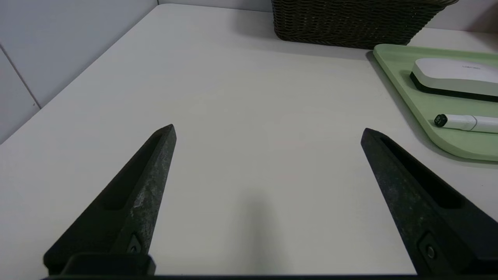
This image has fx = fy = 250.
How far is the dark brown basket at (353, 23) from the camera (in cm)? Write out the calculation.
Real span ≈ 24.1 cm
Edges: (274, 24), (426, 24)
Span in the image = 426 - 274 = 152 px
Distance from the camera = focal length × real span / span in the image = 250 × 24.1 / 152 = 39.6 cm
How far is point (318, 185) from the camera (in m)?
0.221
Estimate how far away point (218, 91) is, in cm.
31.9
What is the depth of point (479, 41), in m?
0.522
